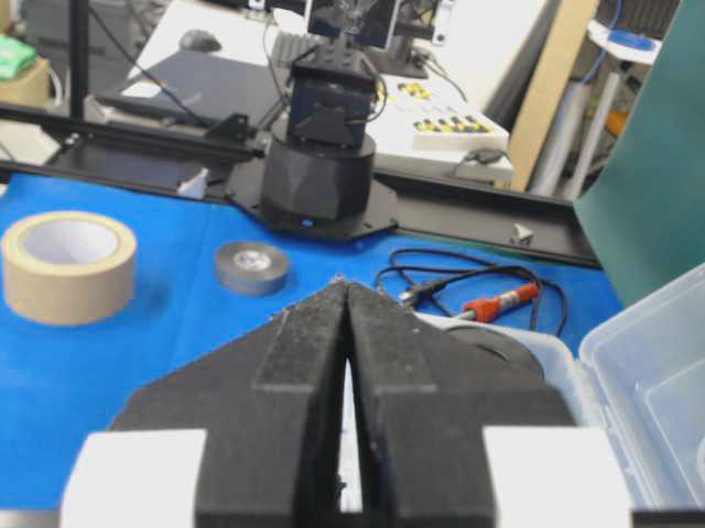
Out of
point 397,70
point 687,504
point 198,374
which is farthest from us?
point 397,70

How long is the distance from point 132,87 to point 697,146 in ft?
2.586

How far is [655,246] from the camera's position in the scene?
74.1cm

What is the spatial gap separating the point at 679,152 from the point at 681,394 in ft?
0.968

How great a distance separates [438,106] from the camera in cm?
132.0

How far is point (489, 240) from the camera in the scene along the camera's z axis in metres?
0.855

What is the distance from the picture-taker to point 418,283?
0.739 meters

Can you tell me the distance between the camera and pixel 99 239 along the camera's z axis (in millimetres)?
627

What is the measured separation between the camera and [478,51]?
2.333 meters

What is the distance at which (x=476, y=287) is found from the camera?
0.755 meters

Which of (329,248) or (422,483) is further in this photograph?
(329,248)

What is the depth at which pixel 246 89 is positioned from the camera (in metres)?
1.188

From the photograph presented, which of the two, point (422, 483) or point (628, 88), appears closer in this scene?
point (422, 483)

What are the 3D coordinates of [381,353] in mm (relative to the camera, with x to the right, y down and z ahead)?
(5, 12, 105)

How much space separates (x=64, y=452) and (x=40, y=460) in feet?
0.050

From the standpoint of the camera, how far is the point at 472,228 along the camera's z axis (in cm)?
87.8

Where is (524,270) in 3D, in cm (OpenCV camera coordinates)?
(19.5, -0.5, 79.0)

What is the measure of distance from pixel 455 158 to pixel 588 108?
1642mm

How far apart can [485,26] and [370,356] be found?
2.380m

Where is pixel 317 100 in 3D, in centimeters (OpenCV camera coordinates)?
(-3.1, -18.1, 74.6)

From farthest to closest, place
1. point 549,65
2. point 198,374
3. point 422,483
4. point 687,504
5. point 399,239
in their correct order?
point 549,65 → point 399,239 → point 687,504 → point 198,374 → point 422,483

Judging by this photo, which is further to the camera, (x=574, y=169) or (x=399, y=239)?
(x=574, y=169)

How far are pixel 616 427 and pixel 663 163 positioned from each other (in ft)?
1.251
